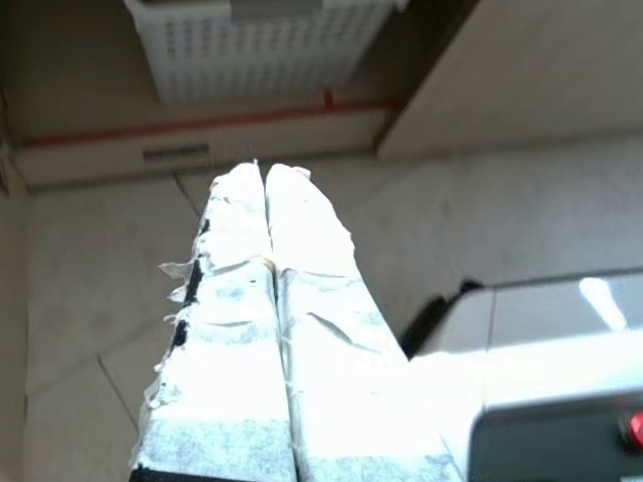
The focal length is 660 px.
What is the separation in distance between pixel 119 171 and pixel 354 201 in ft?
0.93

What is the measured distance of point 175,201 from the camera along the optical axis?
30.05 inches

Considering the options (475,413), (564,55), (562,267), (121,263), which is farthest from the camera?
(562,267)

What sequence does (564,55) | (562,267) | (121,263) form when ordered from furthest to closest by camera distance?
(562,267) > (121,263) > (564,55)

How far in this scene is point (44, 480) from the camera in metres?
0.66

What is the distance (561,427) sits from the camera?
52.6 centimetres

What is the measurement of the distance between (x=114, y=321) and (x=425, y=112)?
0.40 meters

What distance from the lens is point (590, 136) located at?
88.2cm

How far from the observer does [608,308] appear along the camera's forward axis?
21.88 inches

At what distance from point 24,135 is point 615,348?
0.59 meters

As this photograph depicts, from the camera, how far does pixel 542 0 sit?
1.669 ft

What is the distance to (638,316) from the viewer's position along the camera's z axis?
0.56m

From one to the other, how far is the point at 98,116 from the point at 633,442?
574mm

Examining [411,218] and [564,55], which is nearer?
[564,55]

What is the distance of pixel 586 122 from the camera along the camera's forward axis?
791 mm

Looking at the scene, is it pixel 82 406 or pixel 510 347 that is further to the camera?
pixel 82 406

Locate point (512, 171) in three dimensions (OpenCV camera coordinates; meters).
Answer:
(0.226, -0.086, 0.851)

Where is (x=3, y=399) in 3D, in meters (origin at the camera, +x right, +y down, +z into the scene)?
(-0.289, 0.145, 0.558)

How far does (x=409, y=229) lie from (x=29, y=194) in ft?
1.49

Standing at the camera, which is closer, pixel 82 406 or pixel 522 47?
pixel 522 47

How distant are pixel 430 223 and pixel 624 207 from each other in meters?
0.24

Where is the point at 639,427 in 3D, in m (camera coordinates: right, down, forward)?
(0.229, 0.138, 0.529)

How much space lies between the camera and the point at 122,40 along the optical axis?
28.21 inches
